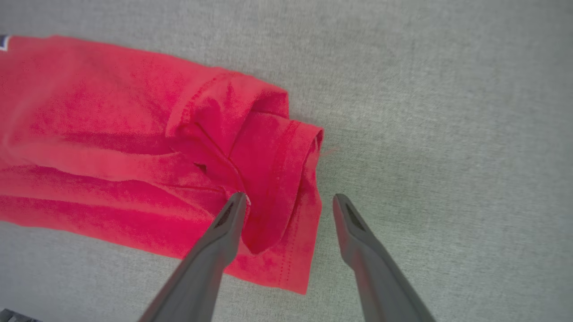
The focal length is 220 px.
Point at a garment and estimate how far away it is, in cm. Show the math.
Pixel: (144, 132)
Edges: (133, 247), (180, 59)
Apparent size = √((180 - 133)² + (247 - 59)²) = 194 px
Actual size ≈ 12.2 cm
Distance from the camera = focal length × actual size / apparent size = 220 × 12.2 / 194 = 13.8 cm
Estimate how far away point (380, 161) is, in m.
0.14
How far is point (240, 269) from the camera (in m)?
0.14
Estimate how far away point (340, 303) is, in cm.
14.8
